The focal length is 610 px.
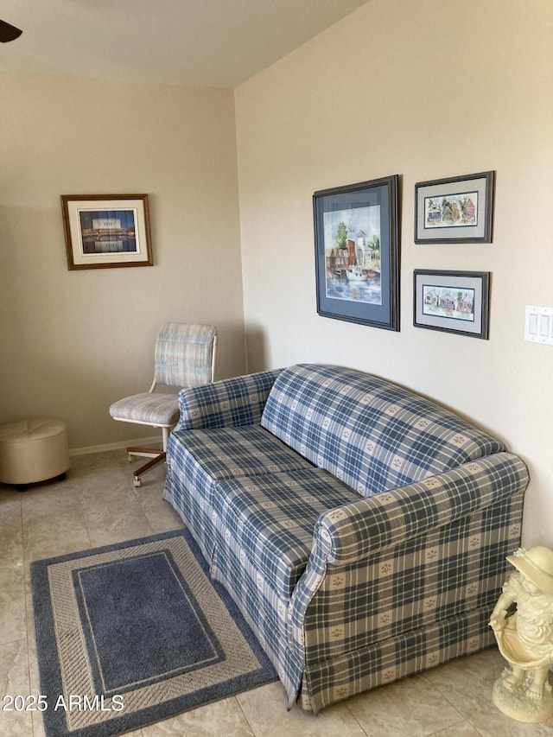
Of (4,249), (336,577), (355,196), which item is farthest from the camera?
(4,249)

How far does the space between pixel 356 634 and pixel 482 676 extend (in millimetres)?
519

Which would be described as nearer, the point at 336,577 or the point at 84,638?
the point at 336,577

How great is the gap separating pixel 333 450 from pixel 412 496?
2.84 ft

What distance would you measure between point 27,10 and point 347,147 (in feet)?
5.29

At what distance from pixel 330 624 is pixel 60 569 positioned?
151cm

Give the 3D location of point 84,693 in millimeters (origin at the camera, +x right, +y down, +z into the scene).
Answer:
(-664, 1122, 2107)

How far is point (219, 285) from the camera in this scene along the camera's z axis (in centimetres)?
456

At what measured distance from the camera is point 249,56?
3.58 meters

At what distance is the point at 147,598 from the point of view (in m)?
2.63

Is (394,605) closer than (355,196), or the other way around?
(394,605)

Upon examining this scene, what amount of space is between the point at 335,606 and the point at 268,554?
323 mm

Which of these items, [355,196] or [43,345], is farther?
[43,345]

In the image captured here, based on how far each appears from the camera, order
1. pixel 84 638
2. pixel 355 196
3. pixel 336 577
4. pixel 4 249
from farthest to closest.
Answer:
pixel 4 249
pixel 355 196
pixel 84 638
pixel 336 577

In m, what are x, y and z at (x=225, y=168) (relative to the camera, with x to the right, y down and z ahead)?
(-0.37, -1.46, 4.43)

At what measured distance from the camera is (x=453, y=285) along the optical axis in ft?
8.17

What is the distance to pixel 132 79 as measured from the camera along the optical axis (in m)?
4.00

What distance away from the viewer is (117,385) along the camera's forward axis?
4395mm

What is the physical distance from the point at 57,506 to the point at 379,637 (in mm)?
2199

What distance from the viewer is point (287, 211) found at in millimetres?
3834

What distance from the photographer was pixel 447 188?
8.04 ft

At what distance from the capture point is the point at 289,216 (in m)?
3.82

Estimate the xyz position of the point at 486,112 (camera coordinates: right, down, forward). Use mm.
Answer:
(769, -939, 2240)
